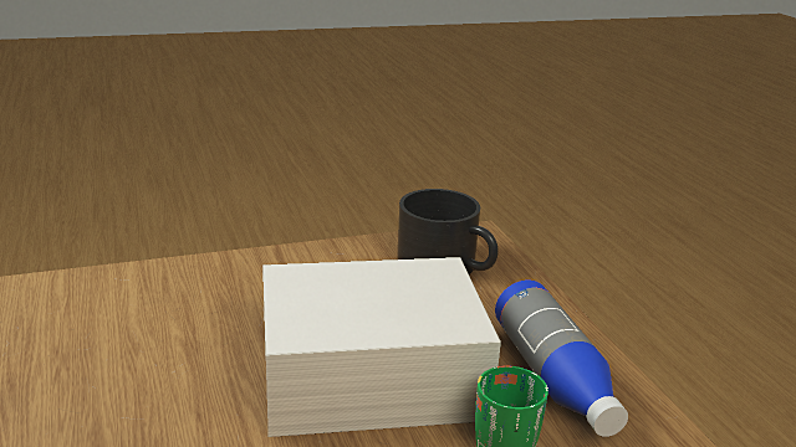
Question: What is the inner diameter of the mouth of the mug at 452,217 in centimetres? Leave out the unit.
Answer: 8

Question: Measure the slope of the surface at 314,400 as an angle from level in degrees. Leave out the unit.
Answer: 90

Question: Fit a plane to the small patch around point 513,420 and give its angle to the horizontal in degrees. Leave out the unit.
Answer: 89

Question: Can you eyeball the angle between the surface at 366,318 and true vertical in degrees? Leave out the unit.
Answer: 90

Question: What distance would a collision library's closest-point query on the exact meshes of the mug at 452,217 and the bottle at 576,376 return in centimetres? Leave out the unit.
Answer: 8

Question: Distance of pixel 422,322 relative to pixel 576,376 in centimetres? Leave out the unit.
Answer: 14

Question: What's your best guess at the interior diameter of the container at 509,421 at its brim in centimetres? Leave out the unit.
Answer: 5

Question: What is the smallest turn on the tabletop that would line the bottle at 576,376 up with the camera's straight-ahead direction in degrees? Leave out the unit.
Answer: 17

